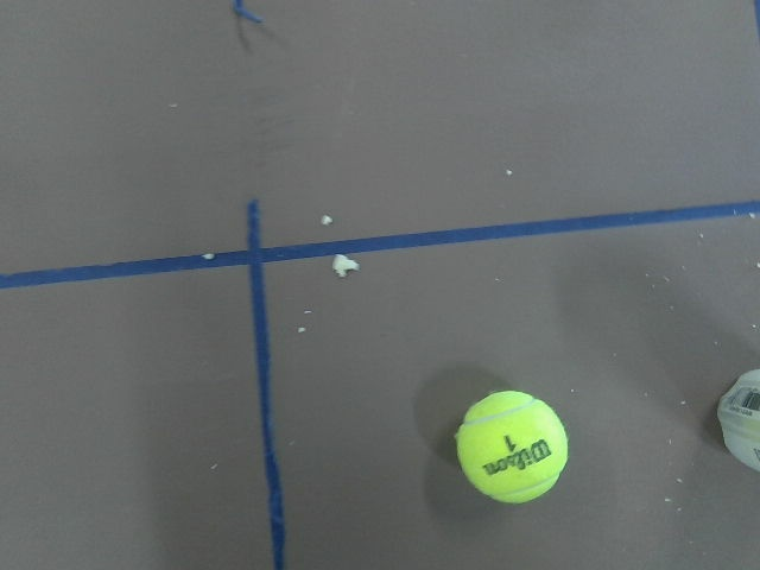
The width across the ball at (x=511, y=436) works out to 6 cm.
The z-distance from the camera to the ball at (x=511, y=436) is 32 cm.
